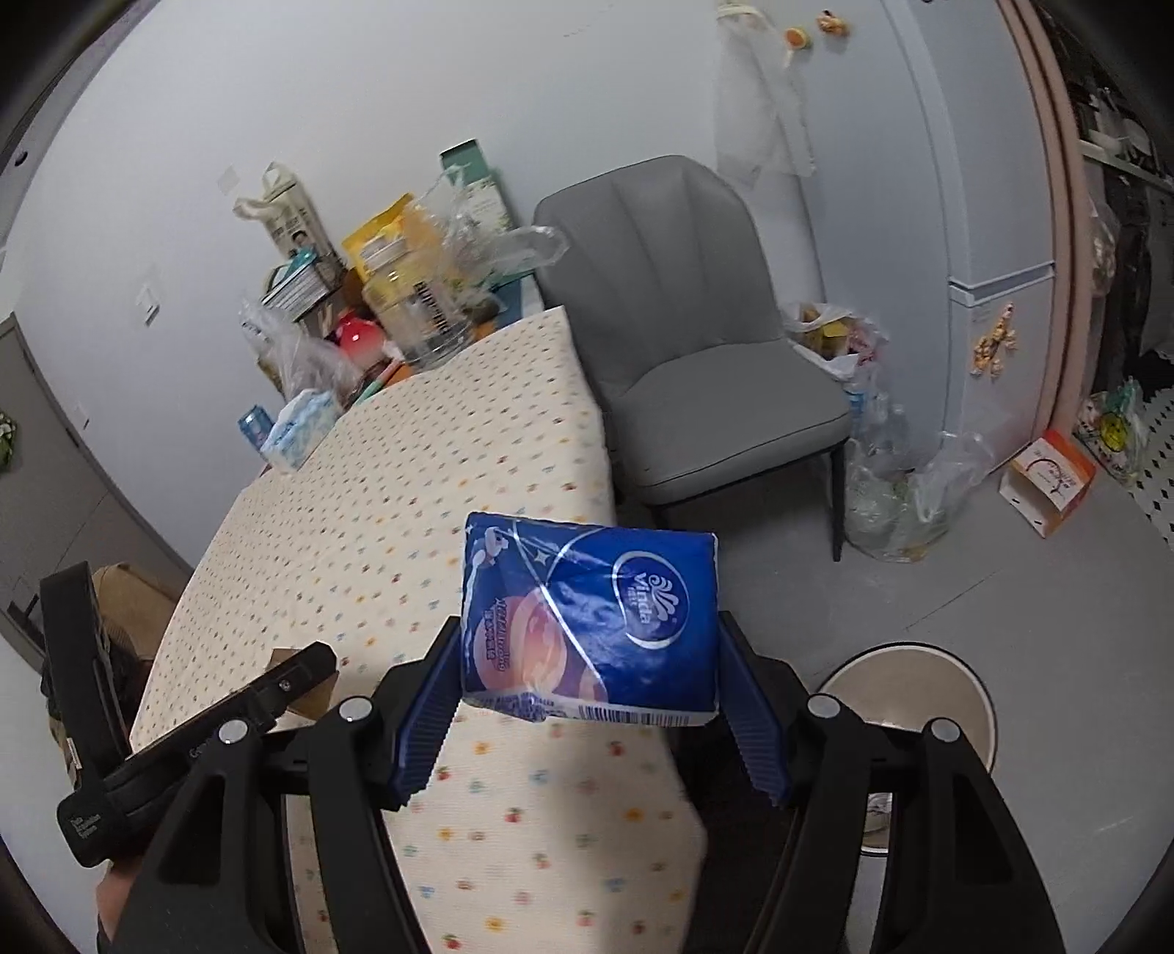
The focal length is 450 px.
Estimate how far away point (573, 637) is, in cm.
11.1
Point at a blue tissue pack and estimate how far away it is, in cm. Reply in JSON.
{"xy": [587, 624], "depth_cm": 11.2}
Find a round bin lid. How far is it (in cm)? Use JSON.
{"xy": [910, 696], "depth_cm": 44.4}
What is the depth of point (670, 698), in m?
0.104
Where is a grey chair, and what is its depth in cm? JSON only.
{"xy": [690, 352], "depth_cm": 99.8}
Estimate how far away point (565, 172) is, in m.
0.841
